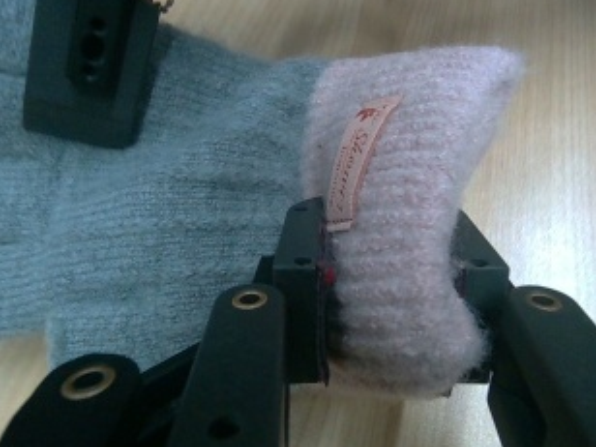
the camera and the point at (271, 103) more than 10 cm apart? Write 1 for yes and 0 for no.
1
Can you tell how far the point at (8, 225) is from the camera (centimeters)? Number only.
11.3
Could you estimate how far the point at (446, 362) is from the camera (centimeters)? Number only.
7.2
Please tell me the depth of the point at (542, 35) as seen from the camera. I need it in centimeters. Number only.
16.9
